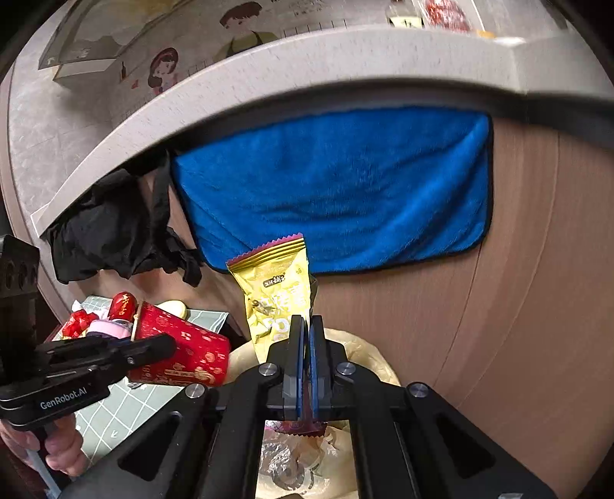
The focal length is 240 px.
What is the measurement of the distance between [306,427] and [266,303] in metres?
0.07

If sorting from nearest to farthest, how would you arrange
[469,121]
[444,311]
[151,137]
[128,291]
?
[469,121]
[151,137]
[444,311]
[128,291]

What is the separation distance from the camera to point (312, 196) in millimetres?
227

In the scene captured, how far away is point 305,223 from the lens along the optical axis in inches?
9.76

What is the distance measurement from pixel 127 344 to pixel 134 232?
269 millimetres

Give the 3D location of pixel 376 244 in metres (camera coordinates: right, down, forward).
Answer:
(0.074, -0.016, 0.240)

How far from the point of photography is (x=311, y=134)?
0.20 meters

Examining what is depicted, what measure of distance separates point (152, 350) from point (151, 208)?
0.606 ft

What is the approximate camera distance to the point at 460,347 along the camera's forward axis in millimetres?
310

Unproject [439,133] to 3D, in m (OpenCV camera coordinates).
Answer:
(0.123, -0.116, 0.167)

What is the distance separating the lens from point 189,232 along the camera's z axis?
29.2 centimetres

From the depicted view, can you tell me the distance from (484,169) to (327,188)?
0.537 feet

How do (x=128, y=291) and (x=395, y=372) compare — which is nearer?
(x=395, y=372)

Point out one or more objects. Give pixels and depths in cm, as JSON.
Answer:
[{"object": "yellow-and-pink snack wrapper", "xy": [276, 288], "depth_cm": 12.9}, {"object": "bag", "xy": [292, 461], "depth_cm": 15.0}]

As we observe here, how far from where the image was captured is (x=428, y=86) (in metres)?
0.15

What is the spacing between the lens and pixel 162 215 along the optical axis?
0.791 ft

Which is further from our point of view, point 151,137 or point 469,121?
point 151,137

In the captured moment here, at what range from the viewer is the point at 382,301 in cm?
29.1
